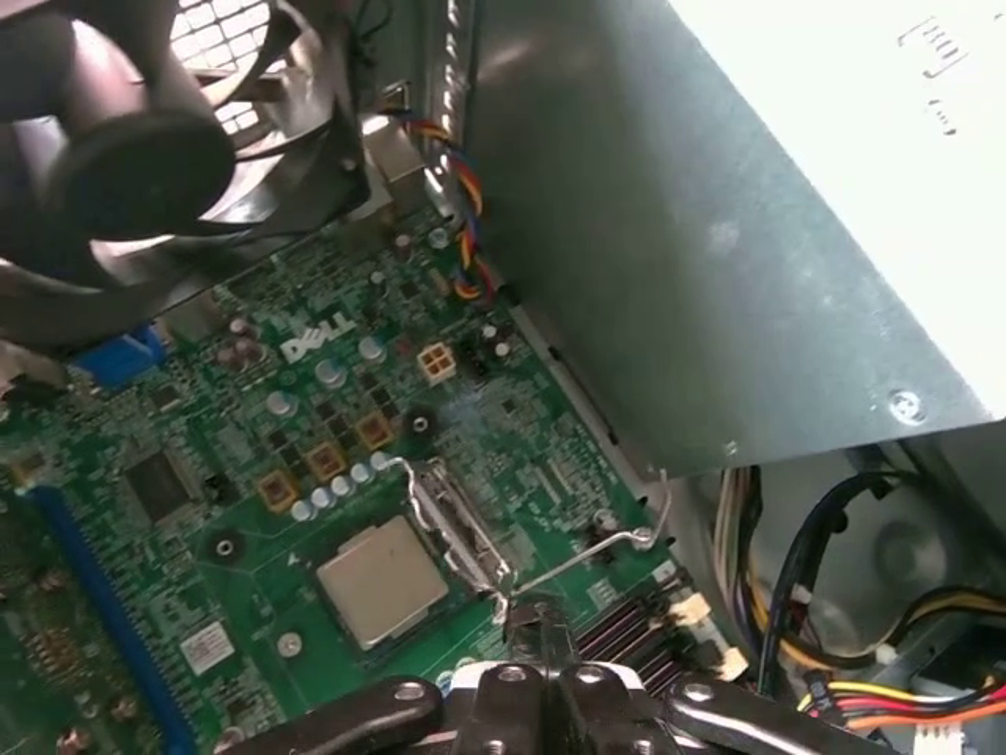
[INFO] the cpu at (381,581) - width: 3.4 centimetres
